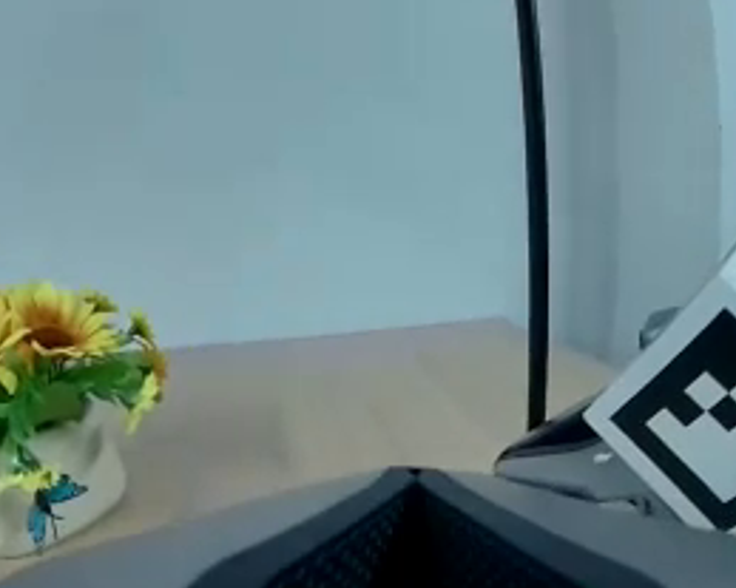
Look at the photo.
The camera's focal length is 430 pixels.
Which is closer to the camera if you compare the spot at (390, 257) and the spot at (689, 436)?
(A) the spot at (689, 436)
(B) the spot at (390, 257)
(A) the spot at (689, 436)
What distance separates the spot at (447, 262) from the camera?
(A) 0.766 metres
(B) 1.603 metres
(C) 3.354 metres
(A) 0.766 metres
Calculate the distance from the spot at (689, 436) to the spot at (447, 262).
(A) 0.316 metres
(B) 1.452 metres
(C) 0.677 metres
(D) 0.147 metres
(C) 0.677 metres
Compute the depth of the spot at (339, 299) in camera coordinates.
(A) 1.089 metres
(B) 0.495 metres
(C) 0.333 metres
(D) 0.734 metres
(D) 0.734 metres
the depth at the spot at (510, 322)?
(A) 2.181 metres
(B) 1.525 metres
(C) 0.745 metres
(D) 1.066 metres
(C) 0.745 metres
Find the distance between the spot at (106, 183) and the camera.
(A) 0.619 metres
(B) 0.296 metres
(A) 0.619 metres
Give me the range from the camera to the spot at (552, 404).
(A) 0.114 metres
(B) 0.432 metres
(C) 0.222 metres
(B) 0.432 metres
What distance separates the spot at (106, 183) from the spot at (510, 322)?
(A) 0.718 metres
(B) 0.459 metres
(A) 0.718 metres
